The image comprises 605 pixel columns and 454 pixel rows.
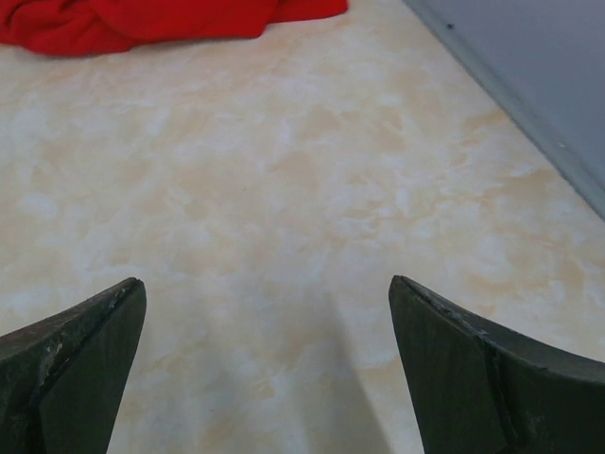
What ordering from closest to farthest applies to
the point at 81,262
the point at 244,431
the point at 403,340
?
the point at 403,340 → the point at 244,431 → the point at 81,262

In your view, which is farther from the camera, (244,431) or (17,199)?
(17,199)

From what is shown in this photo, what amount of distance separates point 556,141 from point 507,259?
0.111 m

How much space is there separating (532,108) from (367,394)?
234 millimetres

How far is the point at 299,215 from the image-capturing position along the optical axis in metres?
0.232

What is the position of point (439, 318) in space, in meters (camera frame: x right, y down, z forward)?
(0.036, 0.024, 0.109)

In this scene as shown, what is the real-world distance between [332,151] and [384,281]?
0.289 ft

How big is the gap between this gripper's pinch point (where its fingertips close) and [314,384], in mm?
67

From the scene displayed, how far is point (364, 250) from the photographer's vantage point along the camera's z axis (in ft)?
0.731

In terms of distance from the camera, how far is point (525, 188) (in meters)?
0.249

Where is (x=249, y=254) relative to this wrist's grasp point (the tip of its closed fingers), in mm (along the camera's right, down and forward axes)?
(-16, -7, 69)

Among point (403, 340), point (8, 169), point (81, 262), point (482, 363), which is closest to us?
point (482, 363)

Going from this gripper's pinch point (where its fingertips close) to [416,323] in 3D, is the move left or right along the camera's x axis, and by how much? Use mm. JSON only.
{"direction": "right", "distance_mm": 47}

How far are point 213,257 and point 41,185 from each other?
0.116 metres

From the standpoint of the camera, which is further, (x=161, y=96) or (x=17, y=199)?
(x=161, y=96)

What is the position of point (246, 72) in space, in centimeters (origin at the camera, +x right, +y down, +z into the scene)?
(-4.0, -10.9, 28.6)

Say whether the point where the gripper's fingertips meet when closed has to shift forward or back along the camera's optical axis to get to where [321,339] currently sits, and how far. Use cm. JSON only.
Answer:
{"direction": "forward", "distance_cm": 5.0}

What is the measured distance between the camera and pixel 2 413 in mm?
67

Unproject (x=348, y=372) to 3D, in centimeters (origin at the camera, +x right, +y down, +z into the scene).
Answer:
(2.1, 6.8, 19.1)

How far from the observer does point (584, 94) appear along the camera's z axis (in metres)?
0.275

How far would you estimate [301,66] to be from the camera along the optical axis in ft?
0.957

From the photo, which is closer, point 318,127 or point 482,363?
point 482,363

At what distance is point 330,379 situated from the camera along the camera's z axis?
0.189m

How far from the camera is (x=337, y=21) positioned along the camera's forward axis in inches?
12.57

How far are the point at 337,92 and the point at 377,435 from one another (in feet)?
0.688

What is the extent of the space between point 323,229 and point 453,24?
23.1 cm

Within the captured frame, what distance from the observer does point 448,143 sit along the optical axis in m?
0.263
